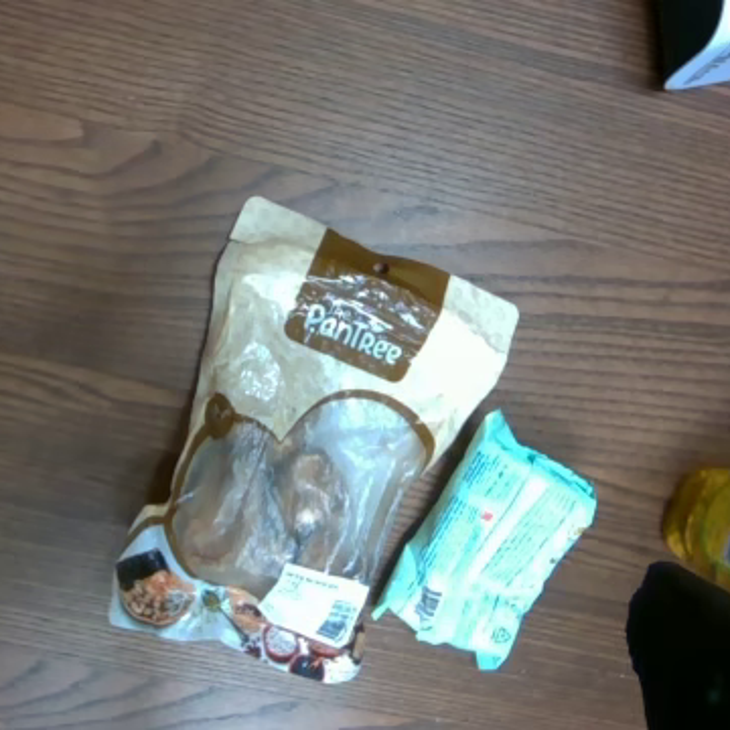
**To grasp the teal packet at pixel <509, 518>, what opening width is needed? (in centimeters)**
About 7.1 cm

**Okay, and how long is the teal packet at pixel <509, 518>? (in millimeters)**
About 116 mm

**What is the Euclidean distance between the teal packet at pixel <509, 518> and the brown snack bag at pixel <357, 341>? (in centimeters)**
About 12.0 cm

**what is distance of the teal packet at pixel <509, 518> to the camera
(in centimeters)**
About 33.8 cm

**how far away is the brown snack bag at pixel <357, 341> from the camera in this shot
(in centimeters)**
About 33.7 cm

